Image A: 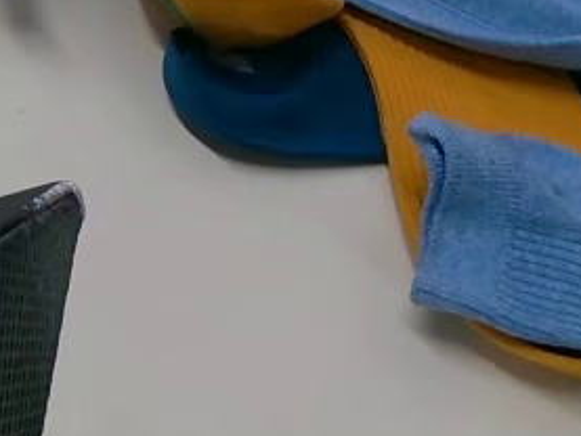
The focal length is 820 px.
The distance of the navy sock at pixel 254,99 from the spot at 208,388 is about 4.1 inches.
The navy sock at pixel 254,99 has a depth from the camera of 10.5 inches.
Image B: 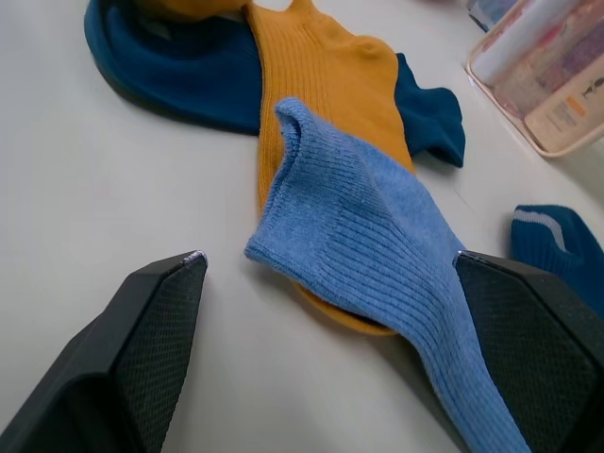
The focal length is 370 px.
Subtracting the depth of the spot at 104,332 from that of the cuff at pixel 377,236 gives 2.6 inches.
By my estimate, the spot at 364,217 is 5.0 inches from the camera.
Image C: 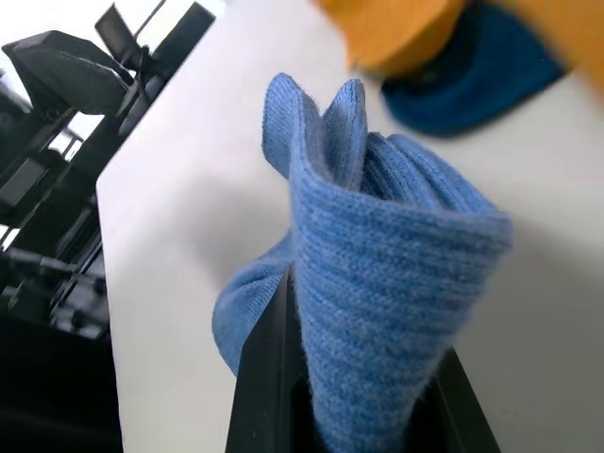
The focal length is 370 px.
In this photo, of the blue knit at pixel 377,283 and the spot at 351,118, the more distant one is the spot at 351,118.
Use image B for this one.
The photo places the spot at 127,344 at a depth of 2.3 inches.
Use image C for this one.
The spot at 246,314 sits 4.6 inches from the camera.
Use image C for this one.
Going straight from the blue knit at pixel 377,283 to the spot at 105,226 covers 18.8 inches.
